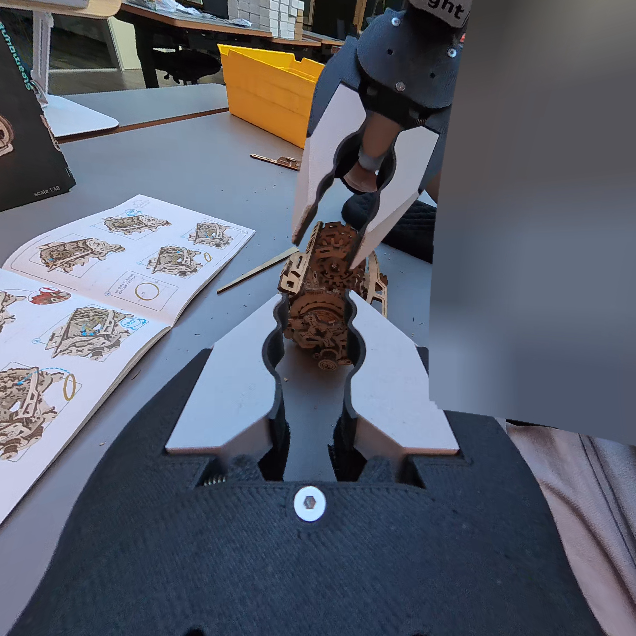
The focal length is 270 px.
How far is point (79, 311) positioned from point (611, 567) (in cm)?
36.4

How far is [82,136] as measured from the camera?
377 millimetres

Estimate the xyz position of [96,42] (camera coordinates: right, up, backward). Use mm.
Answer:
(-3232, 4009, -3888)

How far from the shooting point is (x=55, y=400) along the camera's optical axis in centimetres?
14.7

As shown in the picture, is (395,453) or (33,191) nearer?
(395,453)

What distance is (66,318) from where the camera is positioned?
17.8 cm

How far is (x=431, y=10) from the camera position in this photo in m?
0.164

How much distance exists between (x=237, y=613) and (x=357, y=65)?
24.4 centimetres

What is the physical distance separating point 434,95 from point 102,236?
285 mm

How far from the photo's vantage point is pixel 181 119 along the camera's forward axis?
499mm

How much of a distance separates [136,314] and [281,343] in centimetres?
15.3

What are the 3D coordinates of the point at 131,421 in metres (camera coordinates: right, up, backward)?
(-0.049, -0.027, -0.070)

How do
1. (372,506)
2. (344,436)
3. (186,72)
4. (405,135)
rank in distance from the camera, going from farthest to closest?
(186,72)
(405,135)
(344,436)
(372,506)

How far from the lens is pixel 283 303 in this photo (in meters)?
0.122

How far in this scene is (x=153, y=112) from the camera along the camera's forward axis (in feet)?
1.599

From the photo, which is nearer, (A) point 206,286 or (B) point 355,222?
(A) point 206,286

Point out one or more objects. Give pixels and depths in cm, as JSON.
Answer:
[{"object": "model", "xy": [318, 303], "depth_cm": 15.3}]

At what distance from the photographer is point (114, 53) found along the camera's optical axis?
11.104 feet
